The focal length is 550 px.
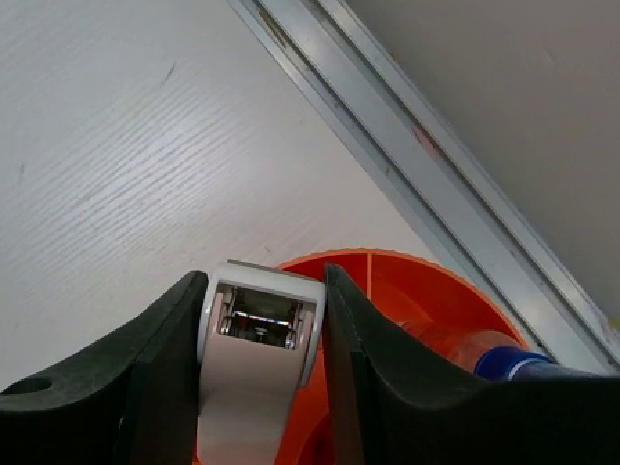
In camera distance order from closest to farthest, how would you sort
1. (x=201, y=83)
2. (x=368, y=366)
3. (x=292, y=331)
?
(x=368, y=366) → (x=292, y=331) → (x=201, y=83)

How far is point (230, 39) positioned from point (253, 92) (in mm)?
33

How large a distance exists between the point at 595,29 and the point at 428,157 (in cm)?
11.2

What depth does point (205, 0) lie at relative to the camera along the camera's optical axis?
29.6 centimetres

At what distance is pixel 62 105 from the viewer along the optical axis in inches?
10.80

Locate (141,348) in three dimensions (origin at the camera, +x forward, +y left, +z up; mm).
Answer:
(90, 28, -19)

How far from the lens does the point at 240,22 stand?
0.299 m

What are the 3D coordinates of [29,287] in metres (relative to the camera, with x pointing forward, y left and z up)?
(0.262, 0.137, -0.027)

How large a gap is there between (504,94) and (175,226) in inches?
7.89

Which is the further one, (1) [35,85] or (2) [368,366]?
(1) [35,85]

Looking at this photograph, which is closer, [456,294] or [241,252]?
[456,294]

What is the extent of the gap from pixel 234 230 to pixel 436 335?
0.411 ft

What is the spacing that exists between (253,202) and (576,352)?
213mm

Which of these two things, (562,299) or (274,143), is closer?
(274,143)

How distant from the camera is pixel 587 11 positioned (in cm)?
25.4

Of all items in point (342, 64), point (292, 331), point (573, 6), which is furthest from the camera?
point (342, 64)

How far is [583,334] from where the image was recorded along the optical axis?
0.345m

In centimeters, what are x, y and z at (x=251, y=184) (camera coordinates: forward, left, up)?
(29.1, 3.2, 2.6)

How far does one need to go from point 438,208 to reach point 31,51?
0.243 metres

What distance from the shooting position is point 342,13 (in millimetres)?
331

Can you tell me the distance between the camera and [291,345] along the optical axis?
0.127 m

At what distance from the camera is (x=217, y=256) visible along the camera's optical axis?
283mm

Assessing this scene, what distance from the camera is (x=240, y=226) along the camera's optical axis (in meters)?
0.287
